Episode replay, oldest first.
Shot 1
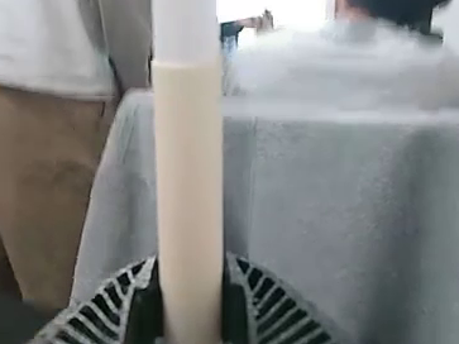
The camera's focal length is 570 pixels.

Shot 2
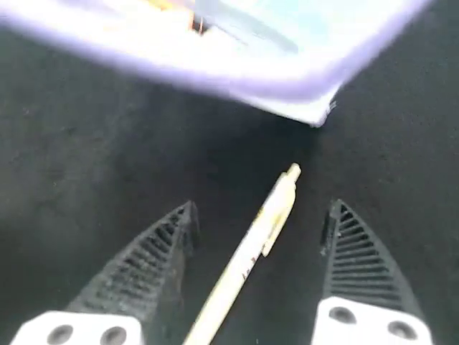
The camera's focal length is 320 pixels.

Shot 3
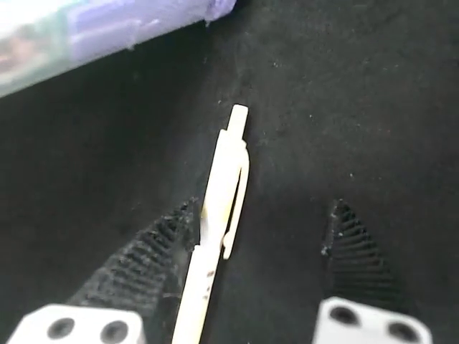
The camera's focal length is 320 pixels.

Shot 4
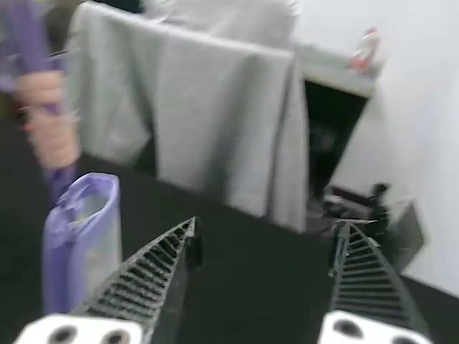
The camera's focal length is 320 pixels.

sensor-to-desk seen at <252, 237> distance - 513 mm
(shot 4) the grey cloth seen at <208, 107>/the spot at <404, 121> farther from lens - The spot at <404, 121>
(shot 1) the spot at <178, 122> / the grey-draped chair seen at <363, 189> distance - 516 mm
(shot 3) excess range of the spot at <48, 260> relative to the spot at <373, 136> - 22 mm
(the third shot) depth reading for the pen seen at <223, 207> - 136 mm
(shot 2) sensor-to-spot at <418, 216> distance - 218 mm
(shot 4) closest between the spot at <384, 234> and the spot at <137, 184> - The spot at <137, 184>
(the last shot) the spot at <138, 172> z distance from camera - 604 mm
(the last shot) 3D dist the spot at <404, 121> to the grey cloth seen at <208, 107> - 1212 mm
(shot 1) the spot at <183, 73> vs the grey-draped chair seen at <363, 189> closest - The spot at <183, 73>
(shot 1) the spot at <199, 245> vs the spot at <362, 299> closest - The spot at <199, 245>
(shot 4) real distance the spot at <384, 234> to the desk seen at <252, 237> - 1059 mm
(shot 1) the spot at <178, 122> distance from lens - 103 mm
